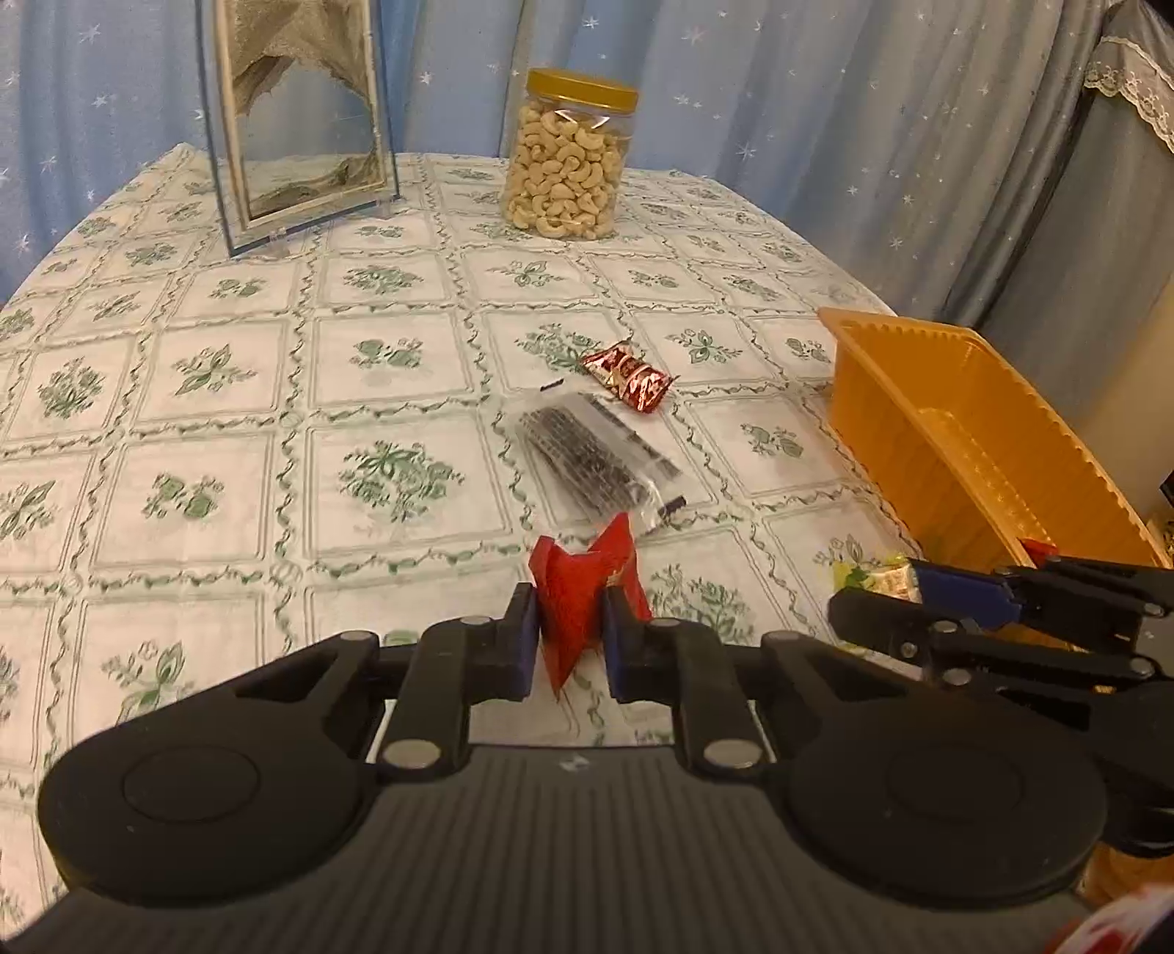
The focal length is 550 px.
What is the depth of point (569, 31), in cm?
55.1
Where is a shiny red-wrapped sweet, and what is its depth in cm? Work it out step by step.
Pixel: (628, 371)
Edge pixels: (611, 392), (639, 357)
Size in the image = sqrt((639 - 611)^2 + (392 - 357)^2) = 45 px
Actual size ≈ 2.5 cm
Distance from the camera = focal length * actual size / size in the image = 550 * 2.5 / 45 = 30.6 cm
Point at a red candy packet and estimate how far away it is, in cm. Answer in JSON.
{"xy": [584, 591], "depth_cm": 13.7}
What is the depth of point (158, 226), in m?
0.345
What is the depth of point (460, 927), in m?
0.035
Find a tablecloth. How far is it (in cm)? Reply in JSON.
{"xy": [221, 441], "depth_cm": 21.6}
